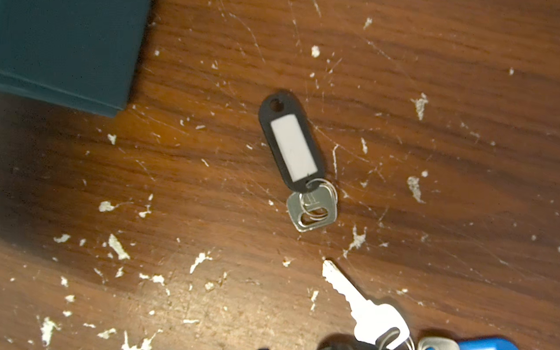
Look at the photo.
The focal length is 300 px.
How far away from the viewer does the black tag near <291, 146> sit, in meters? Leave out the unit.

0.158

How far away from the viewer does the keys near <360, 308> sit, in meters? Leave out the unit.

0.153

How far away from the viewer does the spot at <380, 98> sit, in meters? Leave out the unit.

0.160

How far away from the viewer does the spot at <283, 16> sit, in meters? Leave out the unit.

0.169

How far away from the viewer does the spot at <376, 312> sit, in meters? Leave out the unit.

0.151

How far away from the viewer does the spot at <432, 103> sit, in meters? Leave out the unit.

0.156

